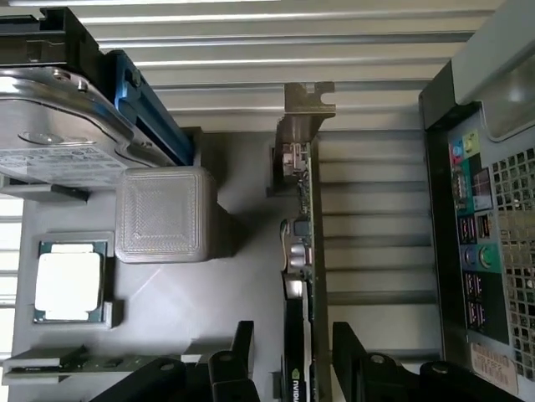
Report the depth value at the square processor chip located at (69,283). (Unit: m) Relative to the camera, the square processor chip located at (69,283) sits at a depth of 0.217 m.
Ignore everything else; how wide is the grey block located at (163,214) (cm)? A grasp on the grey block located at (163,214) requires a jaw opening of about 3.0 cm.
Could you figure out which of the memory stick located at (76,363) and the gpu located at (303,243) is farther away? Comparing how far the memory stick located at (76,363) and the gpu located at (303,243) are from the camera, the farther is the memory stick.
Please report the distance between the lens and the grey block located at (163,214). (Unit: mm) From the viewpoint of this photo, the grey block located at (163,214) is 95 mm away.
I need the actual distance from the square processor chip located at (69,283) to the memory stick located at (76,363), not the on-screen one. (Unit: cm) The segment joining the square processor chip located at (69,283) and the memory stick located at (76,363) has a length of 5.1 cm.
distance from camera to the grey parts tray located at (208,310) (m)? The camera is separated from the grey parts tray located at (208,310) by 0.228 m.
